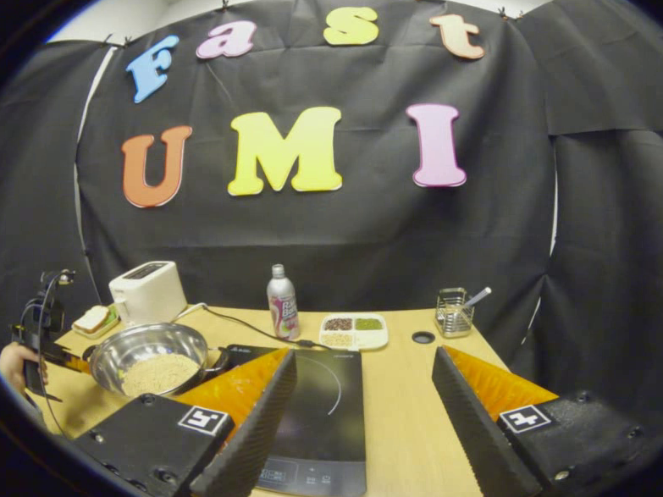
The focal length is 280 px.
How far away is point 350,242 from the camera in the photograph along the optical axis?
824mm

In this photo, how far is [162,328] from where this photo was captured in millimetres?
488

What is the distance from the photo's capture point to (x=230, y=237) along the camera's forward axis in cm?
84.5

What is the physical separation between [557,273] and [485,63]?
88.6 cm

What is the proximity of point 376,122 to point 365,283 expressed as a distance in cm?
58.2

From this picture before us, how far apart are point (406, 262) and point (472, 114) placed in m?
0.589

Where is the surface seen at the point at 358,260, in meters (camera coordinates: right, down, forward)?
(0.083, 0.042, 0.836)

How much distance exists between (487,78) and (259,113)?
31.06 inches

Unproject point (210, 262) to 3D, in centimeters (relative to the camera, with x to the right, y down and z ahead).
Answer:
(-41.4, 5.2, 86.2)

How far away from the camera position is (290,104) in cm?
77.2

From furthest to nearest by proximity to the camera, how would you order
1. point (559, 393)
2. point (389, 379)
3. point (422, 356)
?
1. point (559, 393)
2. point (422, 356)
3. point (389, 379)

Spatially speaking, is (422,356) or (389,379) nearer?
(389,379)

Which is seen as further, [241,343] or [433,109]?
[433,109]

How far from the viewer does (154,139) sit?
0.773 metres

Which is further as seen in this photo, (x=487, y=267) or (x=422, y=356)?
(x=487, y=267)

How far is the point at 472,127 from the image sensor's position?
68.8 centimetres

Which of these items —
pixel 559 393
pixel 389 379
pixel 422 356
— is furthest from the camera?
pixel 559 393

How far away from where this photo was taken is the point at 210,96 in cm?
75.2

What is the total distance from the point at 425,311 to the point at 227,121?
0.913m

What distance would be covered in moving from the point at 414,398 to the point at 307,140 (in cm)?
81.8

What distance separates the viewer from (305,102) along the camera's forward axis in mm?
770

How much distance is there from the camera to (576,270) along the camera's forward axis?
59.1 centimetres

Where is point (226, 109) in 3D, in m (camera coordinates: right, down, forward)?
(-0.372, -0.529, 0.763)
